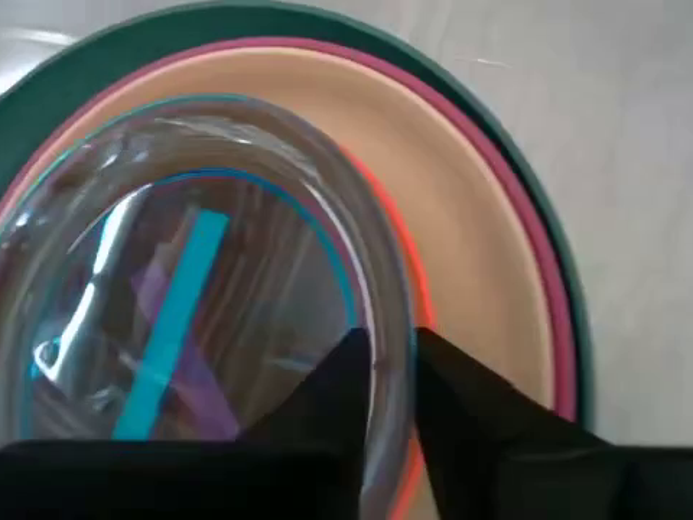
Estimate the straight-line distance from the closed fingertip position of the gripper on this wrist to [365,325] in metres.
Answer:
0.016

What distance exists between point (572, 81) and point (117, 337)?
182 mm

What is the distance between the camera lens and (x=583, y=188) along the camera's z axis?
0.164 meters

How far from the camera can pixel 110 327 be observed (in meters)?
0.147

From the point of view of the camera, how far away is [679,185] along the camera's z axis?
15.7cm

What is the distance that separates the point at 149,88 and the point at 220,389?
0.340 ft

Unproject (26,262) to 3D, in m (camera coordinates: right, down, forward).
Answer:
(-0.106, 0.001, 0.153)

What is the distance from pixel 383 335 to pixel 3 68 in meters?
0.253

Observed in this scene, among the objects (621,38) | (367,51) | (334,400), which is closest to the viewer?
(334,400)

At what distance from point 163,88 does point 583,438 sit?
0.158 metres

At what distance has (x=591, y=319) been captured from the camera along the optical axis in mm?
154

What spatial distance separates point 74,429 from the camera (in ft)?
0.460

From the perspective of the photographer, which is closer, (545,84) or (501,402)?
(501,402)

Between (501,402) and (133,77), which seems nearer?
(501,402)

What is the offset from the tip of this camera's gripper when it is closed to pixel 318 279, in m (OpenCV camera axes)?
(-0.018, -0.015, 0.026)

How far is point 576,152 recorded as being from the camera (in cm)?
16.7

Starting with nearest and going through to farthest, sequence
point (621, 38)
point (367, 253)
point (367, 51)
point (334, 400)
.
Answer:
point (334, 400) → point (367, 253) → point (367, 51) → point (621, 38)

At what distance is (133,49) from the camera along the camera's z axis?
0.553ft

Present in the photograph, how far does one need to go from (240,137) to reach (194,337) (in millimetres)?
62

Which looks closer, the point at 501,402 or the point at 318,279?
the point at 501,402

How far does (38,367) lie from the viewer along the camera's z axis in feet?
0.486

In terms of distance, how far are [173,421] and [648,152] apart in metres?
0.179

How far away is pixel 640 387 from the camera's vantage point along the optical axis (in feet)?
0.480

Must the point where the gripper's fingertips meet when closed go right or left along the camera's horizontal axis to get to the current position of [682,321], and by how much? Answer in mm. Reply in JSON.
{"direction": "right", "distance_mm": 98}

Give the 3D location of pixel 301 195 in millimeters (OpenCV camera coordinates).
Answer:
(-13, -19, 138)

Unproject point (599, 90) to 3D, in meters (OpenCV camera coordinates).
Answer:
(0.092, -0.062, 0.170)

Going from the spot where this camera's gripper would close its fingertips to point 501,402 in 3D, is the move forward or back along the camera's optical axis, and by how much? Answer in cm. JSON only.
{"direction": "back", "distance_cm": 4.1}
